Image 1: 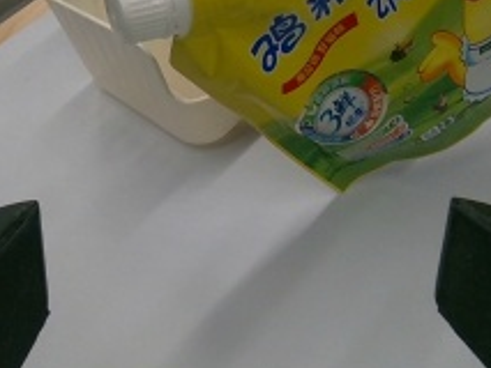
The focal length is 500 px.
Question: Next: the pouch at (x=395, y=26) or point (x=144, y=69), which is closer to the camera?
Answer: pouch at (x=395, y=26)

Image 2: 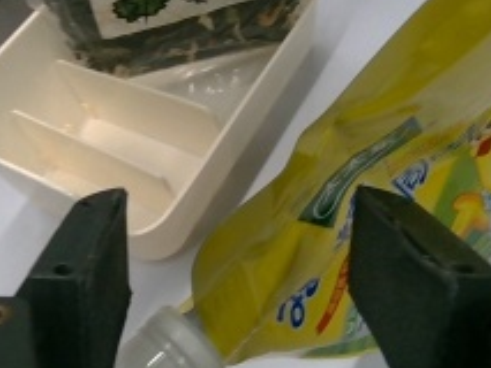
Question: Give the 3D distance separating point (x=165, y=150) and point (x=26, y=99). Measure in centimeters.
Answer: 9.7

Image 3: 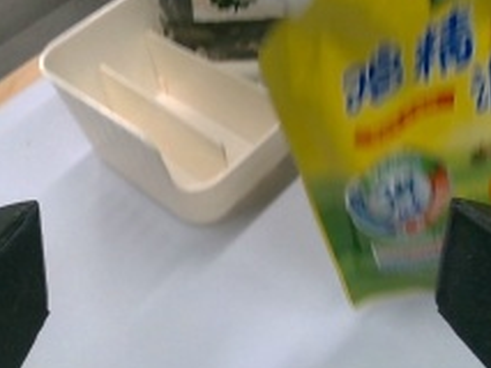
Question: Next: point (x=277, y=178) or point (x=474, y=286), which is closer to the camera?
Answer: point (x=474, y=286)

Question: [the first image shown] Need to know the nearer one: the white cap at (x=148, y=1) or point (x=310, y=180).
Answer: white cap at (x=148, y=1)

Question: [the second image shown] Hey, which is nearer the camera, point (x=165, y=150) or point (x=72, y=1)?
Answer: point (x=72, y=1)

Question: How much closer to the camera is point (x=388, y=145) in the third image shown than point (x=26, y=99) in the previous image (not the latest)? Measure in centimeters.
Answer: 12.5

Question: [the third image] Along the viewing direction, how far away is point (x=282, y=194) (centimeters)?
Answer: 34.2

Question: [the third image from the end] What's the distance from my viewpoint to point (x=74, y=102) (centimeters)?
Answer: 36.7

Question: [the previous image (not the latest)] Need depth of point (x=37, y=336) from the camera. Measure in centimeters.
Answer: 7.0

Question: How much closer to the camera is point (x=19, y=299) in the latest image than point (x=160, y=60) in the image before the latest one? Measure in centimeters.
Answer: 25.6

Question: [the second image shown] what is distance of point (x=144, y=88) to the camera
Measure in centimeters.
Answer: 29.9

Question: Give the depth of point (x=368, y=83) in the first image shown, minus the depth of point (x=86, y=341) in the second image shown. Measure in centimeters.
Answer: 12.9

